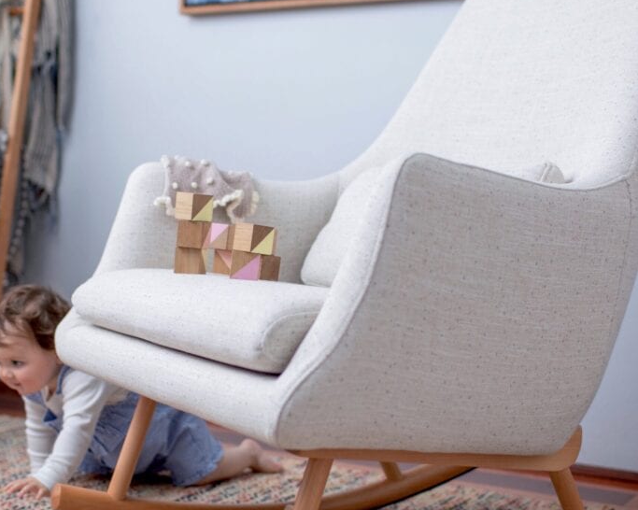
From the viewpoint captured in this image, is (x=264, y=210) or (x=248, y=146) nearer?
(x=264, y=210)

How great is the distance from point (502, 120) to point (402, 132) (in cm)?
20

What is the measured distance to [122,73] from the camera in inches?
96.4

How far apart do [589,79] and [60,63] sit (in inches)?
62.8

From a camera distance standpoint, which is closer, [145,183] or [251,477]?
[145,183]

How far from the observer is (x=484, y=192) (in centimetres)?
100

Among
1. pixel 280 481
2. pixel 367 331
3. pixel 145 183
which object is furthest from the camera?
pixel 280 481

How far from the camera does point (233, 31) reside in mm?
2289

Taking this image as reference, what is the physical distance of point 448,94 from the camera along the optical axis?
1.53 m

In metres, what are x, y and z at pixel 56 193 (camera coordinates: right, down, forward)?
(-0.70, -0.16, 2.53)

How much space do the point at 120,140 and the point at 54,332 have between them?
1041mm

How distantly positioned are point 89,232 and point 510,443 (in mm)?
1630

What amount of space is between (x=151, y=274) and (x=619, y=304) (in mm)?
591

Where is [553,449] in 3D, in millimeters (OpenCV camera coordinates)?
(275, 229, 1145)

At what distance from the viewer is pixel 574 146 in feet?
4.20

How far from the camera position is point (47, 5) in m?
2.44

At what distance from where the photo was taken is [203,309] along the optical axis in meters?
1.07

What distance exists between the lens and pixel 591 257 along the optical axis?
3.63 ft

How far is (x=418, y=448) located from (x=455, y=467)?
1.89 feet

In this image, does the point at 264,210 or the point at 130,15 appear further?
the point at 130,15

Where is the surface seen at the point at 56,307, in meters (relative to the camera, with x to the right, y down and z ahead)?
(-0.44, 0.09, 1.57)

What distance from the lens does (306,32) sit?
220 cm

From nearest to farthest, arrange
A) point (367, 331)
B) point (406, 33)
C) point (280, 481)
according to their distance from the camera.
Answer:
point (367, 331) → point (280, 481) → point (406, 33)
